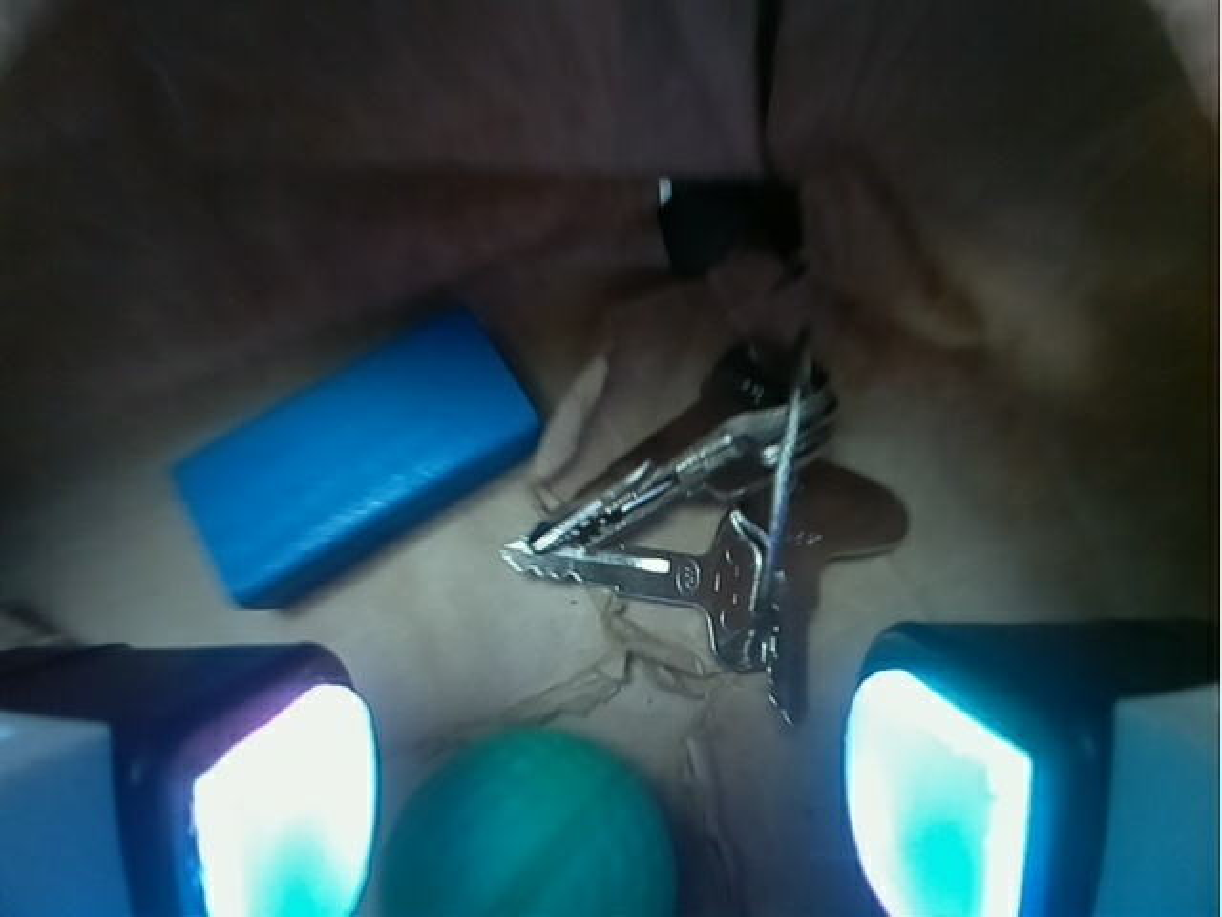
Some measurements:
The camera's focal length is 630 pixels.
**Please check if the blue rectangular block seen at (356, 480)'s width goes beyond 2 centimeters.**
yes

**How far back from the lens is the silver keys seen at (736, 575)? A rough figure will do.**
The silver keys seen at (736, 575) sits about 12 centimeters away.

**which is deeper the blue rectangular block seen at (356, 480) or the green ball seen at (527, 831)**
The blue rectangular block is deeper.

